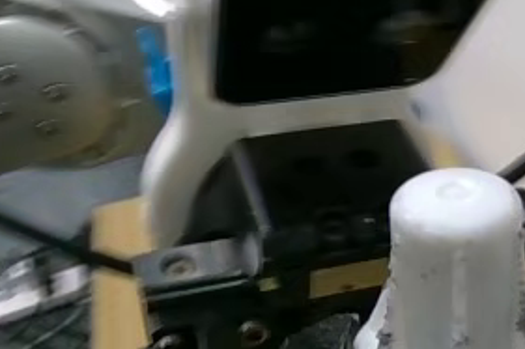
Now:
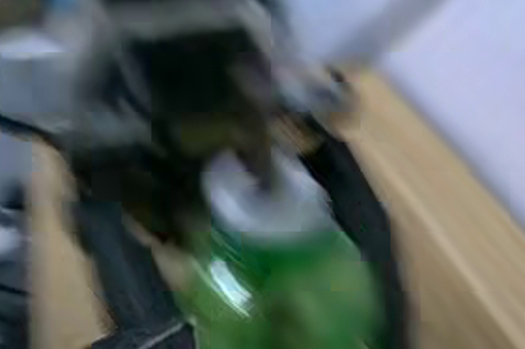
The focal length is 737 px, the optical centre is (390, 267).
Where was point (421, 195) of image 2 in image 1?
hidden
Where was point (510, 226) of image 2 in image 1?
out of view
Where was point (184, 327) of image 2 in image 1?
on the gripper
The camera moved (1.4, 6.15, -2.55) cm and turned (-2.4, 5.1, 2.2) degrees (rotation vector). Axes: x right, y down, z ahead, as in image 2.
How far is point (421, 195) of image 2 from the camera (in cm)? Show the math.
In image 1: hidden, so can't triangulate
Estimated depth ≈ 55.0 cm
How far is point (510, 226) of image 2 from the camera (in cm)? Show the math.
In image 1: out of view, so can't triangulate
Estimated depth ≈ 51.3 cm
